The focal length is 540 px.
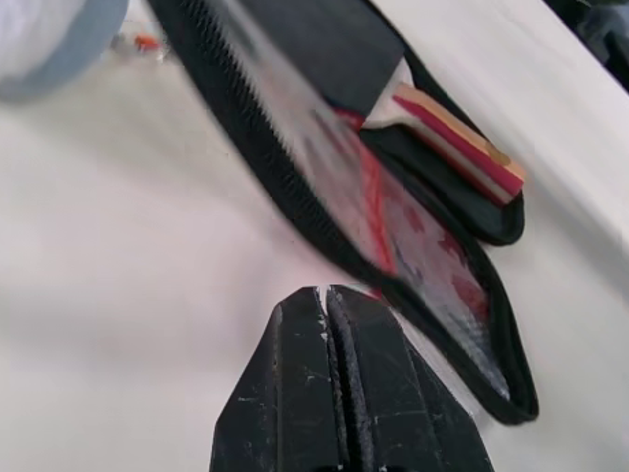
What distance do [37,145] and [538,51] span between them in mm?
541

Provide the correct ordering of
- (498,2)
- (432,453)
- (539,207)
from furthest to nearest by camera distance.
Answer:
(498,2), (539,207), (432,453)

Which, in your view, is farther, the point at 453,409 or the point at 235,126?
the point at 235,126

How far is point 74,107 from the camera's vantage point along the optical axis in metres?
0.191

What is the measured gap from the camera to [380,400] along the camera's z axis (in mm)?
65

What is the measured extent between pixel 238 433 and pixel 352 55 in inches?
11.85

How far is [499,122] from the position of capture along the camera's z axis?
0.415 metres

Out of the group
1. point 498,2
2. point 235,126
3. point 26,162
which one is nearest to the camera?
point 235,126

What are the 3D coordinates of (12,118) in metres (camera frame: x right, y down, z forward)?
(-0.101, -0.040, 0.174)

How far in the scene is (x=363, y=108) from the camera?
0.306 meters

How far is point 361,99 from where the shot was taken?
1.019 feet

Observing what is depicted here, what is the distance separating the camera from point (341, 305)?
0.083m

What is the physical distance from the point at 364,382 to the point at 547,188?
378mm

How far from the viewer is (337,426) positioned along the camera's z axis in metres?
0.063

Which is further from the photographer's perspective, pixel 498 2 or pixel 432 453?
pixel 498 2

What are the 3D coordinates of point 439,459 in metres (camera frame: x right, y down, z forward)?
(0.014, 0.025, 0.060)

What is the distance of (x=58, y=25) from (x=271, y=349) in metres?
0.144

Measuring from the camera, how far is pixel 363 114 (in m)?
0.301

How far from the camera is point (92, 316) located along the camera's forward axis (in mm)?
157

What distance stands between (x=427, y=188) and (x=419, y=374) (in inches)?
9.26

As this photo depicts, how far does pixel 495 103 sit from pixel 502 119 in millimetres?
17

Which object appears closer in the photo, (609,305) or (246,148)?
(246,148)

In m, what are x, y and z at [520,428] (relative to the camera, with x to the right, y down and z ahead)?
(0.092, 0.087, 0.244)
